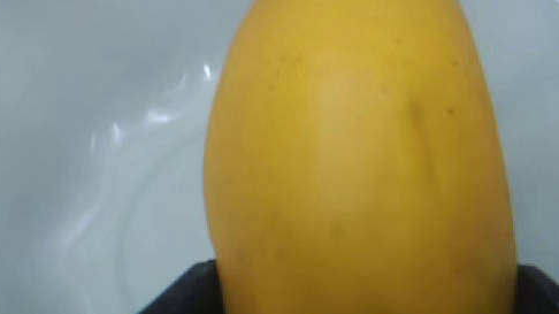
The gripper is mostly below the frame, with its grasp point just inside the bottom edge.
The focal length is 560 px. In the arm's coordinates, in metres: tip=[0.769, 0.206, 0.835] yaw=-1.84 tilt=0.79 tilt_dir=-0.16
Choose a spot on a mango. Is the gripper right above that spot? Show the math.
Mango: at (362, 198)
Going straight down, the gripper lands at: (361, 303)
Error right in the picture ≈ 0.004 m
Error up in the picture ≈ 0.008 m
Picture right, in the arm's axes = (cos(yaw), sin(yaw)) = (cos(-1.84), sin(-1.84)) = (-0.266, -0.964)
Picture up, in the arm's axes = (-sin(yaw), cos(yaw)) = (0.964, -0.266)
Move = error right × picture right + error up × picture up = 0.004 × (-0.266, -0.964) + 0.008 × (0.964, -0.266) = (0.007, -0.006) m
Target = tip + move = (0.769, 0.206) + (0.007, -0.006) = (0.776, 0.200) m
Length of the move = √(0.007² + (-0.006)²) = 0.009 m
Lined up (within 0.02 m)? 0.009 < 0.02, so yes
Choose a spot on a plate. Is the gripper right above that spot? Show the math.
Plate: at (85, 129)
Going straight down, the gripper lands at: (361, 303)
Error right in the picture ≈ -0.114 m
Error up in the picture ≈ 0.079 m
Picture right, in the arm's axes = (cos(yaw), sin(yaw)) = (cos(-1.84), sin(-1.84)) = (-0.266, -0.964)
Picture up, in the arm's axes = (-sin(yaw), cos(yaw)) = (0.964, -0.266)
Move = error right × picture right + error up × picture up = -0.114 × (-0.266, -0.964) + 0.079 × (0.964, -0.266) = (0.106, 0.089) m
Target = tip + move = (0.769, 0.206) + (0.106, 0.089) = (0.875, 0.295) m
Length of the move = √(0.106² + 0.089²) = 0.138 m
Lined up (within 0.02 m)? 0.138 ≥ 0.02, so no
